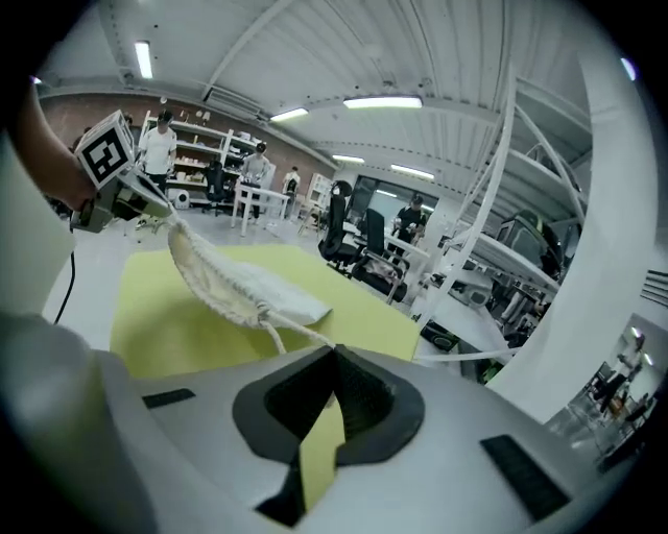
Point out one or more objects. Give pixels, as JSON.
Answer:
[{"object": "cord", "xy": [313, 334]}]

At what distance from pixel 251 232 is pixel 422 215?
10.408 ft

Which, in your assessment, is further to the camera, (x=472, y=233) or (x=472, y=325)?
(x=472, y=325)

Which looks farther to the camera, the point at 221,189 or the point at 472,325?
the point at 221,189

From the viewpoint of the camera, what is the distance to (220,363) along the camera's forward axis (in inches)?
6.37

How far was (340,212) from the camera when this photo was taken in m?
1.492

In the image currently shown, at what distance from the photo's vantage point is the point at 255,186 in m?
2.272

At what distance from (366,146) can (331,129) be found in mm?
1119

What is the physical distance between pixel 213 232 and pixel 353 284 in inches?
103.87

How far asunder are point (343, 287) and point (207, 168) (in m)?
3.761

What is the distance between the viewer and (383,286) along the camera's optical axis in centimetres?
129.4

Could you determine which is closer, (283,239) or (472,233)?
(472,233)

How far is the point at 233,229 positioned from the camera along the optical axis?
2.472 metres

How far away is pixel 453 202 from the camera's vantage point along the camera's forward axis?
3.995m

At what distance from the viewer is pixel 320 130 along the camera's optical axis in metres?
3.753

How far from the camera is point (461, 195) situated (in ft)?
12.519

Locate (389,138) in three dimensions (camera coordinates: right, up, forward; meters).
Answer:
(1.271, 3.091, 2.999)

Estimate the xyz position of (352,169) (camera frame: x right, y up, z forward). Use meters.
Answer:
(0.583, 3.592, 5.149)
